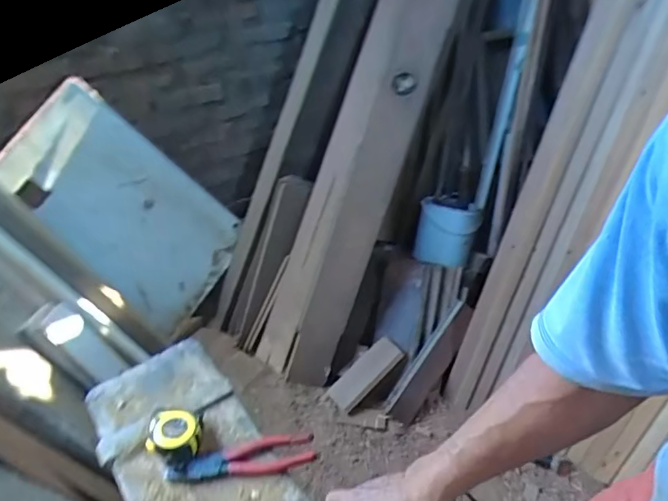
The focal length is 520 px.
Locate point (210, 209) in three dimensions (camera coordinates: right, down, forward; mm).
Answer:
(-339, -113, 1424)

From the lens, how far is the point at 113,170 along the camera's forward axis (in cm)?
122.8

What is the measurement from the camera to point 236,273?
164.2cm

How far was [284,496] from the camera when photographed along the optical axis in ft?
2.118

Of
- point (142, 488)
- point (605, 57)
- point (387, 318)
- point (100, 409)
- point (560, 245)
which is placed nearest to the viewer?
point (142, 488)

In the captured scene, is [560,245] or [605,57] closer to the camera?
[605,57]

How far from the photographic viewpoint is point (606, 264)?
1.085 ft

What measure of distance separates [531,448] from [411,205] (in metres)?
1.174

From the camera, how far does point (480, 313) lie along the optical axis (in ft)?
4.317

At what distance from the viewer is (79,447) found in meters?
0.989

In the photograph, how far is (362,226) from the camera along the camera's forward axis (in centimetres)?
162.2

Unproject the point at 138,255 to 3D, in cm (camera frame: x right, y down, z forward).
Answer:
(-51.2, 1.3, 135.4)

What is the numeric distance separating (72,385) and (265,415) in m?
0.487

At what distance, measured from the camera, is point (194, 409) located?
2.456ft

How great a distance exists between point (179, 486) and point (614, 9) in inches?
47.63

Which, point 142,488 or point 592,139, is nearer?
point 142,488

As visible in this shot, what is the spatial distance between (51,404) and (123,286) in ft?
1.401

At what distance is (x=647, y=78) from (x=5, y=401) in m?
1.381

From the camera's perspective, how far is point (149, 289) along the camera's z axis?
4.637 ft

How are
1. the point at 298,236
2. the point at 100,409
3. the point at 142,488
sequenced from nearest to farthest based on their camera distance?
the point at 142,488, the point at 100,409, the point at 298,236

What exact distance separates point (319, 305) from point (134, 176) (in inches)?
26.17

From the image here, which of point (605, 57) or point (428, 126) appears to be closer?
point (605, 57)

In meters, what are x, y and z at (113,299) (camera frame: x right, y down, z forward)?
(-0.525, 0.116, 1.230)
